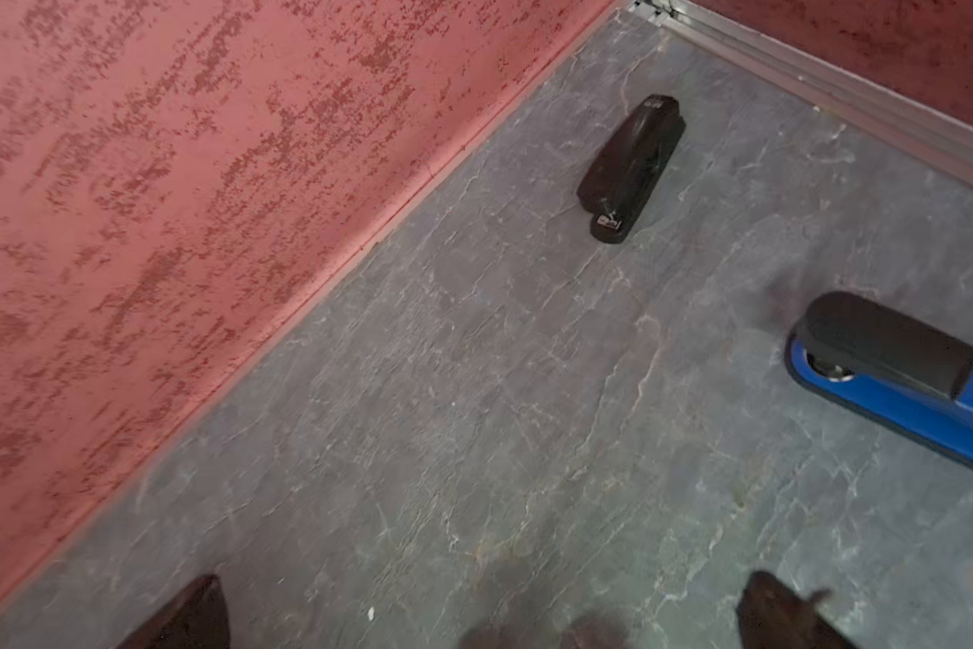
After turning this image a quarter turn clockwise, is the blue stapler at 905,375 below or above the black stapler at 631,161? Answer: below
Which way does the blue stapler at 905,375 travel if it's shoved outward, away from the photo's middle, left or right? Answer: right
Suppose the blue stapler at 905,375 and the black stapler at 631,161 were aligned directly in front of the lens, one behind the other. Which would hide the other, the blue stapler at 905,375 or the black stapler at 631,161? Answer: the blue stapler
